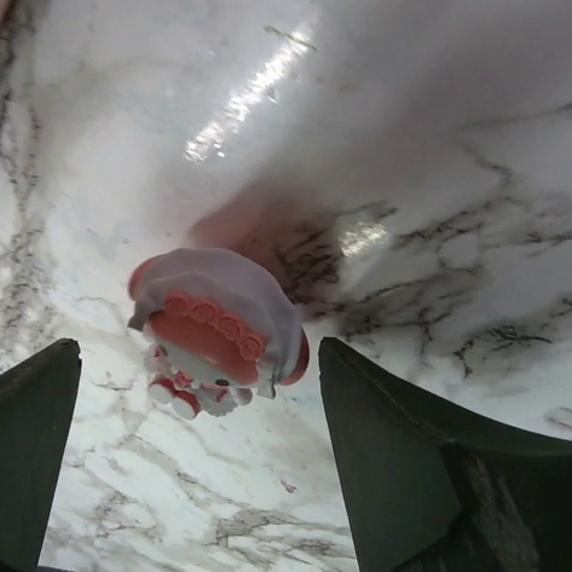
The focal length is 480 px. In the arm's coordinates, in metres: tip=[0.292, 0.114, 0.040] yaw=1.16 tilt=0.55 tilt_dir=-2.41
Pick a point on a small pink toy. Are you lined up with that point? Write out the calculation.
Small pink toy: at (218, 317)
Spot straight below the gripper: (197, 347)
Error right in the picture ≈ 0.012 m
Error up in the picture ≈ 0.024 m
Picture right, in the arm's axes = (cos(yaw), sin(yaw)) = (cos(1.16), sin(1.16)) = (0.399, 0.917)
Picture up, in the arm's axes = (-sin(yaw), cos(yaw)) = (-0.917, 0.399)
Move = error right · picture right + error up · picture up = 0.012 · (0.399, 0.917) + 0.024 · (-0.917, 0.399) = (-0.017, 0.021) m
Goal = tip + move = (0.292, 0.114) + (-0.017, 0.021) = (0.275, 0.135) m
Distance to move = √((-0.017)² + 0.021²) = 0.027 m
Lined up (within 0.02 m)? 0.027 ≥ 0.02, so no
